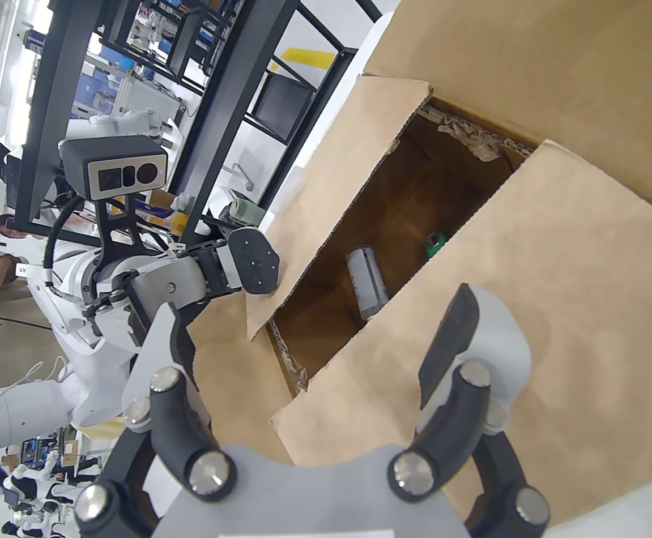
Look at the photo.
Of the white bottle located at (366, 283) and point (567, 190), the one in front from the camera's view is point (567, 190).
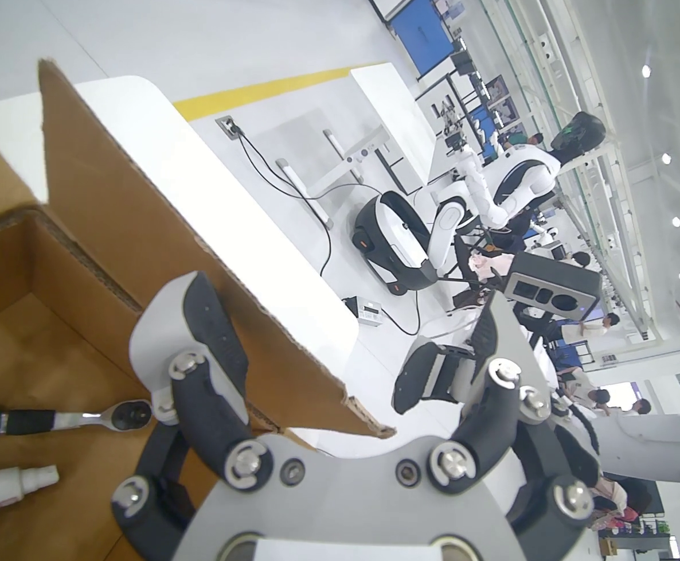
Of the ratchet wrench located at (92, 417) and point (612, 373), the one in front from the camera's view is the ratchet wrench located at (92, 417).
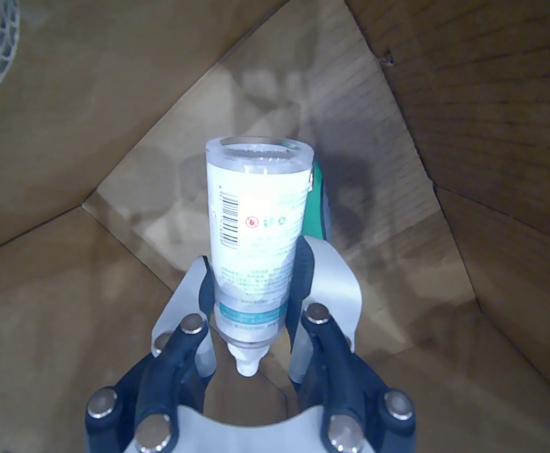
Of point (243, 166) and point (538, 404), the one in front from the camera's view is point (243, 166).
